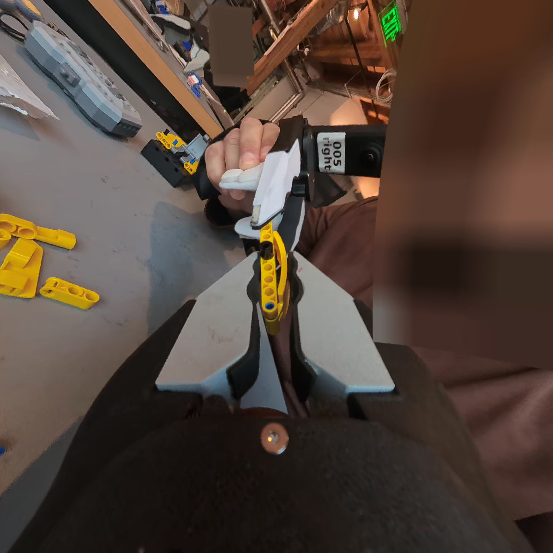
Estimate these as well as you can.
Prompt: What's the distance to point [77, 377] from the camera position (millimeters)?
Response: approximately 108mm

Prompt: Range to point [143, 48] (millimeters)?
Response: approximately 410mm

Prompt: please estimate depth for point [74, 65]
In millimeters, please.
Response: approximately 233mm

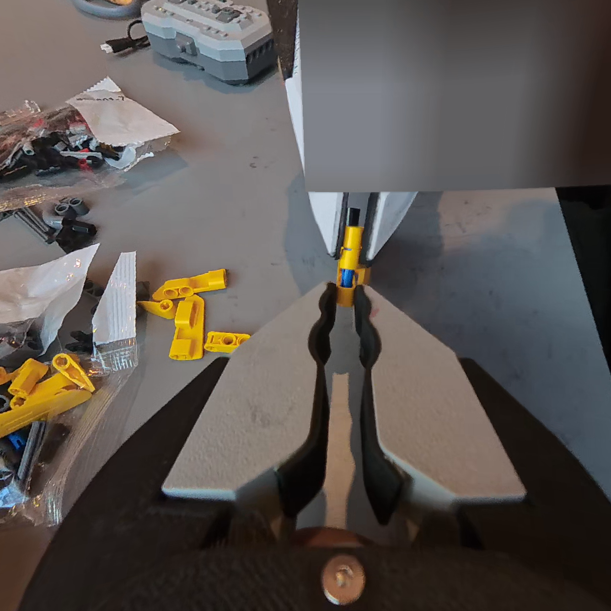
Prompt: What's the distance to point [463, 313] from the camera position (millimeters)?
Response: approximately 193mm

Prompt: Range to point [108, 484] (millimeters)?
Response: approximately 69mm

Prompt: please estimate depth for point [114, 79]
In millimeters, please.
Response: approximately 325mm

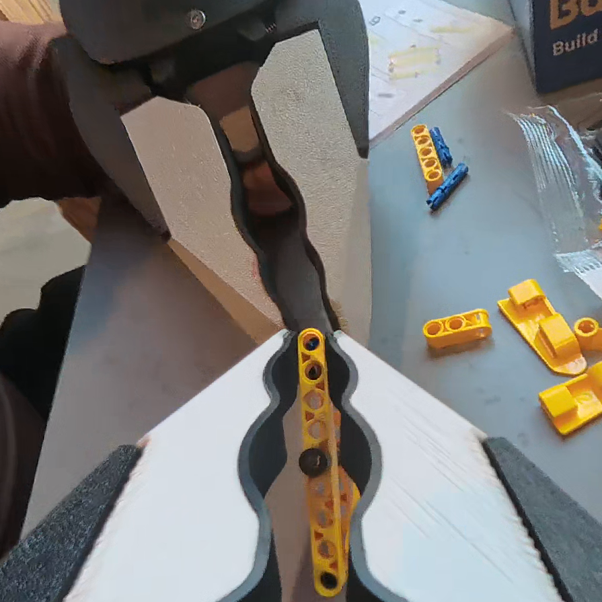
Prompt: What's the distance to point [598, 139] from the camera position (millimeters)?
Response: approximately 222mm

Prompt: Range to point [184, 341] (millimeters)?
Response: approximately 254mm

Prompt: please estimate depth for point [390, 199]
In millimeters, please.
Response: approximately 258mm

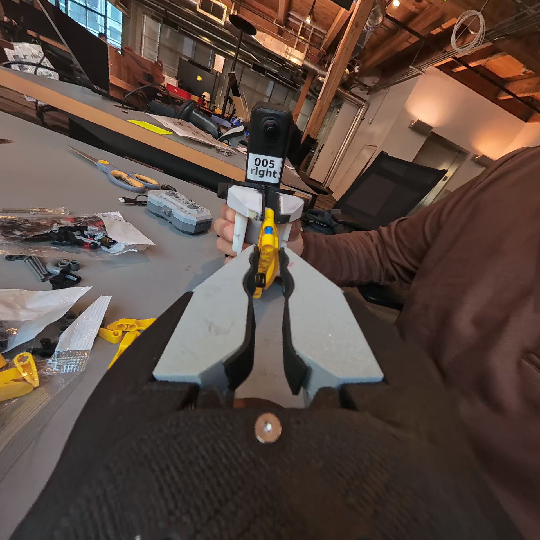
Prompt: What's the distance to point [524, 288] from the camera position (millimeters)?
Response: approximately 213mm

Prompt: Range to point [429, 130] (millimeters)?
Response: approximately 4766mm

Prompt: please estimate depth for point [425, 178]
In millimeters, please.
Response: approximately 1004mm

